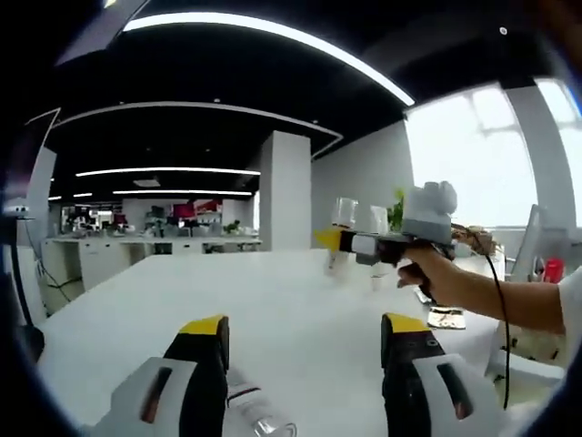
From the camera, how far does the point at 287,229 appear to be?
297.0 cm

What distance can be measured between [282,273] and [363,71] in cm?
203.7

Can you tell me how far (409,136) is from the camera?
6.872 ft

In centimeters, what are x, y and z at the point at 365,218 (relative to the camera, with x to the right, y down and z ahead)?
(103.9, -18.6, 298.5)

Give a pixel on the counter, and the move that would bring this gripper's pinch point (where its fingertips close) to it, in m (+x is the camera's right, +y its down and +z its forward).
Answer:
(273, 310), offset (-0.045, 0.090, 0.185)

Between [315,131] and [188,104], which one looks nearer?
[188,104]

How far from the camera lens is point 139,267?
524 millimetres

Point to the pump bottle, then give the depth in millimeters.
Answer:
(346, 213), 278 millimeters

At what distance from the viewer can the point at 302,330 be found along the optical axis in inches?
9.57

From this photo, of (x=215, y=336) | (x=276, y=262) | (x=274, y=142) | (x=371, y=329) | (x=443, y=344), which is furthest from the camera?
(x=274, y=142)

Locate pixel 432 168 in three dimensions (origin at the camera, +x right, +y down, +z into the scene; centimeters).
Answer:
(159.7, -73.6, 185.1)

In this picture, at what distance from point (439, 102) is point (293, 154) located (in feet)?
7.942

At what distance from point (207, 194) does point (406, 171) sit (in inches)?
190.59

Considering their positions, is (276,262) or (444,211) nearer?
(444,211)

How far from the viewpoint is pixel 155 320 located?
210 mm

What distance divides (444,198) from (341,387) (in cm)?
22.3

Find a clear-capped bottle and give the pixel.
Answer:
(255, 415)

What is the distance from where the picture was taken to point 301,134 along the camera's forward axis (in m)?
3.172

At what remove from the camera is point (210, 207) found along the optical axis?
15.784 ft

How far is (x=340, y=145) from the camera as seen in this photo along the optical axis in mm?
3443
